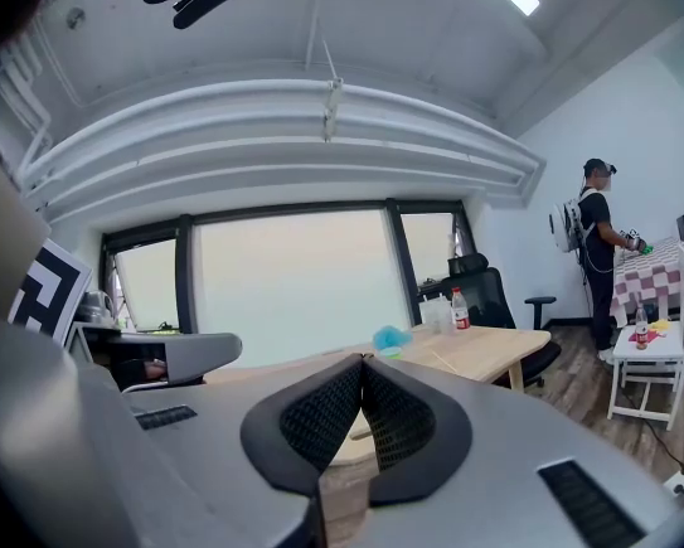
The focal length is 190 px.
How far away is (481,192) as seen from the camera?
149.4cm

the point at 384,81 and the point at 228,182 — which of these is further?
the point at 384,81

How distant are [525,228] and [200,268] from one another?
337.7 cm

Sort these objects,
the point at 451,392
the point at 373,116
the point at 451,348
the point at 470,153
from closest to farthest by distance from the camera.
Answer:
the point at 451,392
the point at 451,348
the point at 373,116
the point at 470,153

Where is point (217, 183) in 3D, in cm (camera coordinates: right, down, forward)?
(-79.8, -54.8, 101.9)

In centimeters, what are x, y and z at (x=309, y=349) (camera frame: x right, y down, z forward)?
(-24.2, 54.8, 134.5)

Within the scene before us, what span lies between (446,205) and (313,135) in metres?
1.458

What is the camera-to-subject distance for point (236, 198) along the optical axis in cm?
113.9

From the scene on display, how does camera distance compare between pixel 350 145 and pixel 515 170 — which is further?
pixel 515 170

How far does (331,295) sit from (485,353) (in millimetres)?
1071

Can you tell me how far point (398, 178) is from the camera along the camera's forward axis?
1.296m

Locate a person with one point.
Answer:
[596, 251]

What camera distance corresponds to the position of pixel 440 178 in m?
1.393

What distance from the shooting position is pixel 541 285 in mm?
1620

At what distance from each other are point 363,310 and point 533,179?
2.660 m

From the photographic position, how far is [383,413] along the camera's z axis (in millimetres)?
86

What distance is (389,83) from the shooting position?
1362mm

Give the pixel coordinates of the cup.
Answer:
(391,354)

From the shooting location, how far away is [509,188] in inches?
66.93
